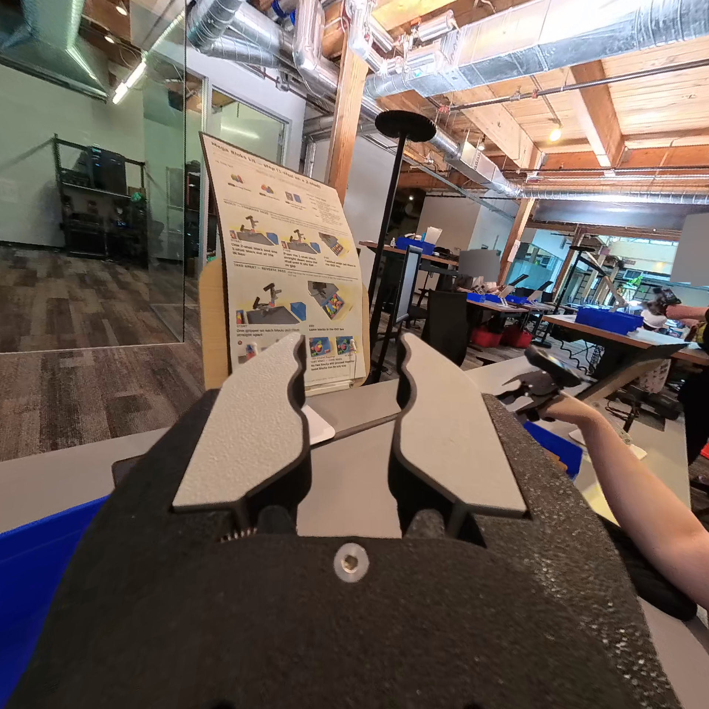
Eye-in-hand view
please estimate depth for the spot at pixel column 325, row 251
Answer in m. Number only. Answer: 0.577
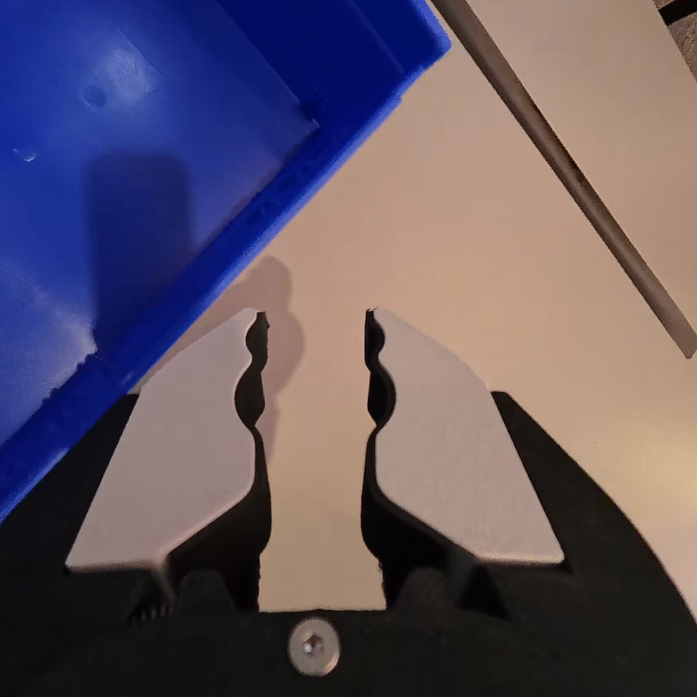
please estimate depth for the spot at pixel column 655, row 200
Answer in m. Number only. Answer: 0.394
